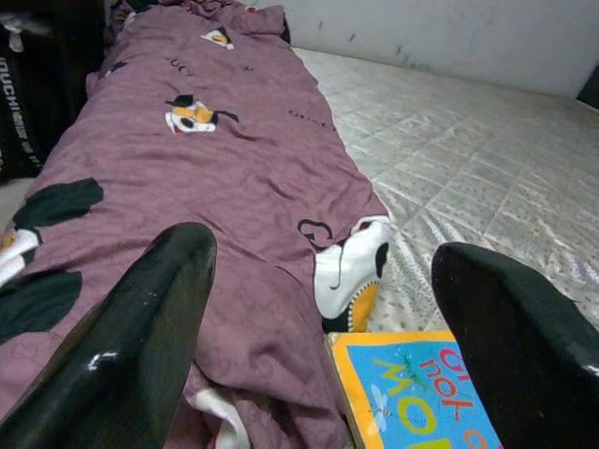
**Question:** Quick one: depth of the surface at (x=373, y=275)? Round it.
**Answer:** 0.37 metres

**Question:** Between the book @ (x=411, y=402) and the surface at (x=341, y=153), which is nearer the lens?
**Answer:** the book @ (x=411, y=402)

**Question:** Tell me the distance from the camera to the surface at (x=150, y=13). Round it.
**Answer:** 1.03 metres

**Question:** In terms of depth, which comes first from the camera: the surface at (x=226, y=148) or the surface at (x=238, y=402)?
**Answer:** the surface at (x=238, y=402)

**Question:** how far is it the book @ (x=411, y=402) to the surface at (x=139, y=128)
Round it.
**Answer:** 0.52 metres

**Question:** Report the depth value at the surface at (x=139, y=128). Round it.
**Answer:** 0.57 metres

